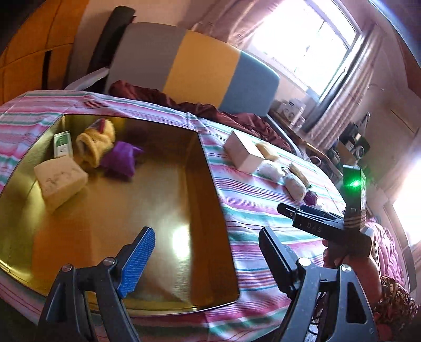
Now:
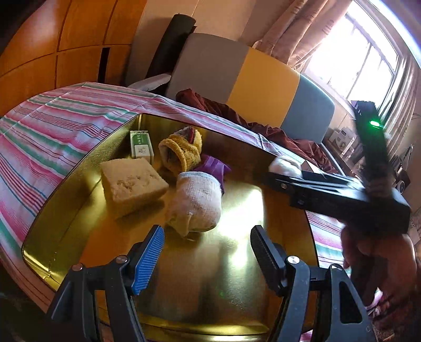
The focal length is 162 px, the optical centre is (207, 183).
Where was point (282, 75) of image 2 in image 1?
[221, 54]
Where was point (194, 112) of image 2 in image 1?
[121, 102]
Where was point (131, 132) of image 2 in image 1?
[55, 135]
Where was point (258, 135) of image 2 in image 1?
[187, 113]
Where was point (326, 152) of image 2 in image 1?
[272, 124]
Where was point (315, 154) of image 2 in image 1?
[256, 126]
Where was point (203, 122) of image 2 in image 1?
[127, 111]
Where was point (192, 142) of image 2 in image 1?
[102, 132]
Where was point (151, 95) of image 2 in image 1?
[83, 93]
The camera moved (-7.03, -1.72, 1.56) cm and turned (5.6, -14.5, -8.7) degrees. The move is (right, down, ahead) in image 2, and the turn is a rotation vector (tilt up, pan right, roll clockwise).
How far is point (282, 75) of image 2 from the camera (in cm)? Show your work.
Same point in image 1: (221, 54)
Lens distortion: too large to triangulate
Estimated depth ~ 74.8 cm
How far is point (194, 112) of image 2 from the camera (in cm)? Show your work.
Same point in image 1: (121, 102)
Lens distortion: too large to triangulate
Estimated depth ~ 42.4 cm
